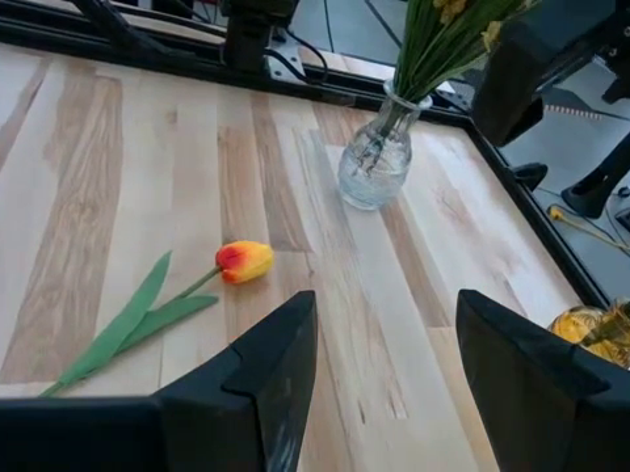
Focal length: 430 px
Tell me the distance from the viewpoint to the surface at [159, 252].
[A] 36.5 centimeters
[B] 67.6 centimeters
A
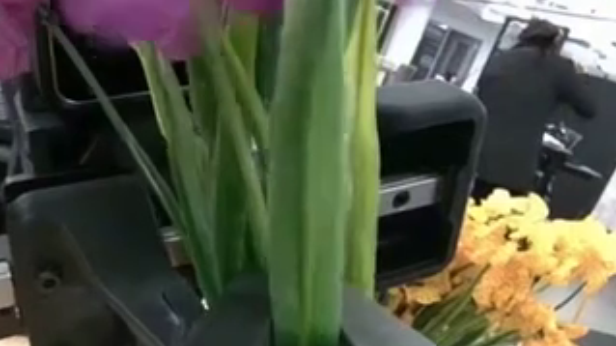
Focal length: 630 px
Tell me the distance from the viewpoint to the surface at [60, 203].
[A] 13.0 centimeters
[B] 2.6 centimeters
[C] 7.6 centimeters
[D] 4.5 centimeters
A
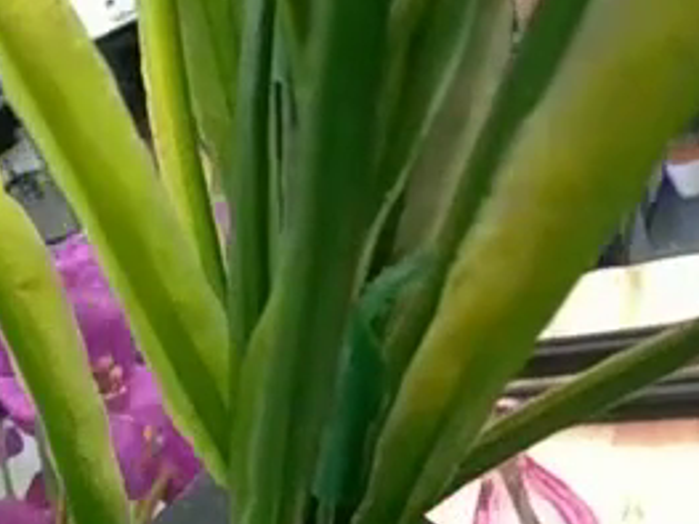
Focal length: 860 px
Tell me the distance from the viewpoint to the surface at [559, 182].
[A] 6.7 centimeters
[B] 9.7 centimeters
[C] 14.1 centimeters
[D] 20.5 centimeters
A
